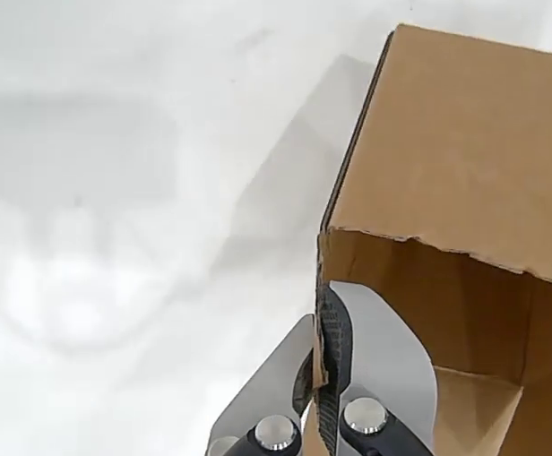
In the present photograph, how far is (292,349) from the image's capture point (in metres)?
0.106

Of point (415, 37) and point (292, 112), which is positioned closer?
point (415, 37)

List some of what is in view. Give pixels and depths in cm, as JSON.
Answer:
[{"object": "carton", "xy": [507, 205], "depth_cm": 9.9}]

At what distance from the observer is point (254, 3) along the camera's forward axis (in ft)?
0.571

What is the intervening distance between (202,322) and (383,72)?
14.0cm

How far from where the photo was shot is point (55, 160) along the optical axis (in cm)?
17.6

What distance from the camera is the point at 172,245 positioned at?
19.5 centimetres

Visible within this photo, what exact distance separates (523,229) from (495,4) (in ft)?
0.466

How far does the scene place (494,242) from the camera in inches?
3.73

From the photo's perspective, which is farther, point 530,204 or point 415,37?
point 415,37

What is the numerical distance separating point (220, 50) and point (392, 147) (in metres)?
0.092

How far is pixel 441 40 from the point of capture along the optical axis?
13.2cm

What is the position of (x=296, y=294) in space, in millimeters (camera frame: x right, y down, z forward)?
(7, 34, 216)

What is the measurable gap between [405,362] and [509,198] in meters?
0.048

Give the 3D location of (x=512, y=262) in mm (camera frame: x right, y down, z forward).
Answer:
(53, 8, 92)

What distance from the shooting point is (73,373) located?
0.204m

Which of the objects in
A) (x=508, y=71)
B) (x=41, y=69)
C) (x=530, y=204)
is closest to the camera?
(x=530, y=204)

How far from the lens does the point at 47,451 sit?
21.4 cm
